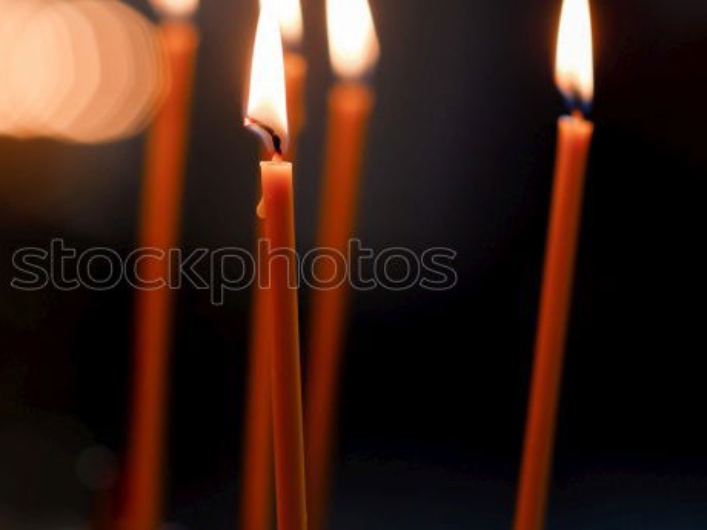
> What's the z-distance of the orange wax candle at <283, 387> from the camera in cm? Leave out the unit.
65.5
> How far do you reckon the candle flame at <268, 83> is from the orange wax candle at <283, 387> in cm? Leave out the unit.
6.9
